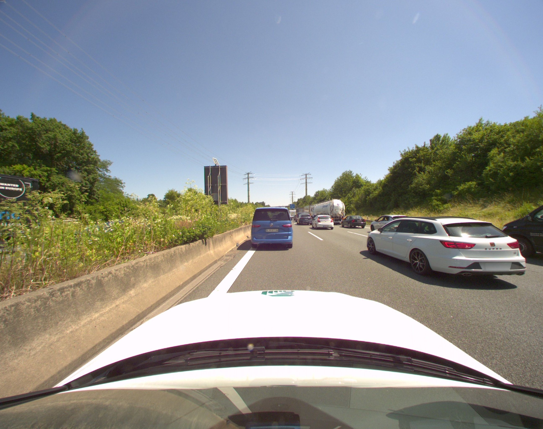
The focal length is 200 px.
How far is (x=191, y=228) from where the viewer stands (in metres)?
5.66

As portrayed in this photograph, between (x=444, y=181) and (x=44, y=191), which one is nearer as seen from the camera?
(x=44, y=191)

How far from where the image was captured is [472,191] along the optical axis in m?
22.2

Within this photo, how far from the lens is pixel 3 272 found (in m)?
2.09

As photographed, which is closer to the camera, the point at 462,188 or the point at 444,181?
the point at 462,188

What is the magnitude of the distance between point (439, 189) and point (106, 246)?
1300 inches

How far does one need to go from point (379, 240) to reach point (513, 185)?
22.4 meters

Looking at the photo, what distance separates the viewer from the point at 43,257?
230 centimetres

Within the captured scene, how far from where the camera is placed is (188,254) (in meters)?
5.21

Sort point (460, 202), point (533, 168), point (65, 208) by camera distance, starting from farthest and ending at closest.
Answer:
point (460, 202)
point (533, 168)
point (65, 208)

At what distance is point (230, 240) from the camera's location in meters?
9.49

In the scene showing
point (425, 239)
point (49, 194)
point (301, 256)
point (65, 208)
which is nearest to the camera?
point (49, 194)

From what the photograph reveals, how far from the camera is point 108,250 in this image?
10.3 ft

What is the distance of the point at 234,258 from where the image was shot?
7211 millimetres

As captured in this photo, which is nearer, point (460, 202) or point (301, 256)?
point (301, 256)

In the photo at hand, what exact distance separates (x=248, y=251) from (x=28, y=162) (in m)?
47.1

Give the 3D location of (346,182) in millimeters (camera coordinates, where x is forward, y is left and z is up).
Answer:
(62926, -22173, 9512)

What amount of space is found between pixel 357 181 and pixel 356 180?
0.91 feet

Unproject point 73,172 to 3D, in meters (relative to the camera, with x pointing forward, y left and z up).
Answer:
(42.65, 42.31, 8.41)

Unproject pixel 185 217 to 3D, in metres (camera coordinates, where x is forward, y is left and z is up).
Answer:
(6.02, 2.66, -0.14)

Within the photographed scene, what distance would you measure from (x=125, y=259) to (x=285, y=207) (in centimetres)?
664

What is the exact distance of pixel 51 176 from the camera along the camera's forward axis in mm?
33855

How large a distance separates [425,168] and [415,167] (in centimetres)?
147
